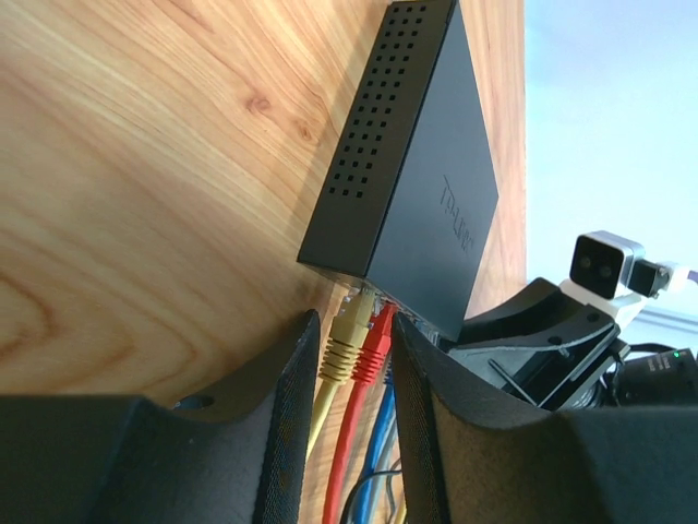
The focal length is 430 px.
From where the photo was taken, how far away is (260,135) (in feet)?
0.36

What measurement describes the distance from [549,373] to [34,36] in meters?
0.30

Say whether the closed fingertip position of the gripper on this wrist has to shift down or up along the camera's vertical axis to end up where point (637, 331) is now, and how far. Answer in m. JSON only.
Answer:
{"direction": "down", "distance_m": 0.120}

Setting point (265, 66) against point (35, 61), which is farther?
point (265, 66)

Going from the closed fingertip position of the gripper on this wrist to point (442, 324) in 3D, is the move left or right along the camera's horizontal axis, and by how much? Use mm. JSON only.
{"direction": "right", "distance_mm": 45}

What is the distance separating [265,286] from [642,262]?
28.5 cm

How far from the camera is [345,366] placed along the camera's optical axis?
155mm

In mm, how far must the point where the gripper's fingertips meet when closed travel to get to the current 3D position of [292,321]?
21

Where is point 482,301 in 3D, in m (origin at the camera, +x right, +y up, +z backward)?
(0.139, -0.040, -0.469)

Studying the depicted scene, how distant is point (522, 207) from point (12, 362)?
60.8 centimetres

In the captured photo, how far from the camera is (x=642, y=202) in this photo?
0.53 metres

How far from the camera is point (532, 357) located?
0.27 metres

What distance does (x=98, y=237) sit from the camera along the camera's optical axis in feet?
0.25

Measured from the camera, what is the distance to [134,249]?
84 millimetres

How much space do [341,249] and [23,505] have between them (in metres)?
0.11

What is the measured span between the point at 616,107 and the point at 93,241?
478 mm

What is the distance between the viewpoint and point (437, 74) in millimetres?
143

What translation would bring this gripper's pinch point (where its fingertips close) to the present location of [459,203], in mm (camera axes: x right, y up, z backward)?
(50, 49, -51)

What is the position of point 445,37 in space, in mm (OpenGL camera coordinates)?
(30, 76, -142)

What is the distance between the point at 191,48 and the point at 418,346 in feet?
0.28

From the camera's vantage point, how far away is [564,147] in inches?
19.42

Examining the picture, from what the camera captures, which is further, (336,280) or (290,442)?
(336,280)

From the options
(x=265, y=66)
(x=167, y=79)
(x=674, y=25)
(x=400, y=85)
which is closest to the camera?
(x=167, y=79)

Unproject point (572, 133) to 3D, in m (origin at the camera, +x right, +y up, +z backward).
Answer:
(0.239, 0.146, -0.468)

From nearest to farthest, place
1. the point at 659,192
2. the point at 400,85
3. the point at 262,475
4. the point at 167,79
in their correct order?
the point at 262,475
the point at 167,79
the point at 400,85
the point at 659,192

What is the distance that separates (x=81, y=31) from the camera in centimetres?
6.8

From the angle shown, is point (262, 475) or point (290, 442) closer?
point (262, 475)
